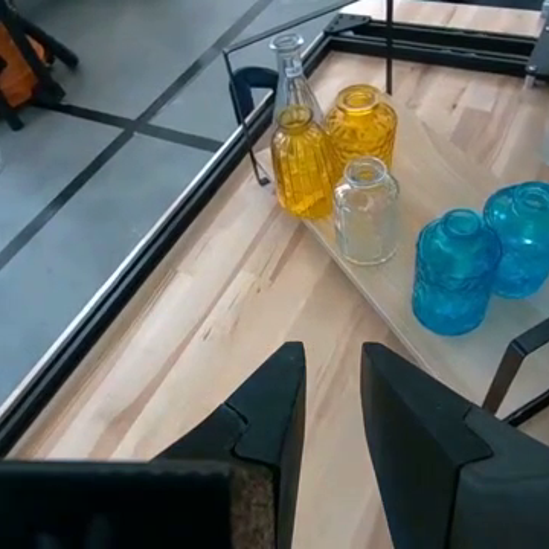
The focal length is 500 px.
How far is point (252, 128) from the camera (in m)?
0.683
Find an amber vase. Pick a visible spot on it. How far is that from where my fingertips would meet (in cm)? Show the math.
Where the fingertips would meet: pixel (338, 365), depth ≈ 11.0 cm
Amber vase: pixel (305, 159), depth ≈ 47.7 cm
Forward = object depth - fingertip depth = 47.7 - 11.0 = 36.7 cm
Right of the fingertips ≈ 0.2 cm
Down from the fingertips ≈ -13.4 cm
Total distance = √(forward² + right² + down²) = √(36.7² + 0.2² + (-13.4)²) = 39.1 cm
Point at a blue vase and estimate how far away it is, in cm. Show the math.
Location: (458, 250)
Opposite edges: (417, 262), (491, 281)
Apparent size = √((491 - 417)² + (281 - 262)²) = 76 px
Real size ≈ 5.6 cm
Distance = focal length · real size / apparent size = 500 · 5.6 / 76 = 36.8 cm
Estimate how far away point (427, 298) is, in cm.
39.6
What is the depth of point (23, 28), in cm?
223.4
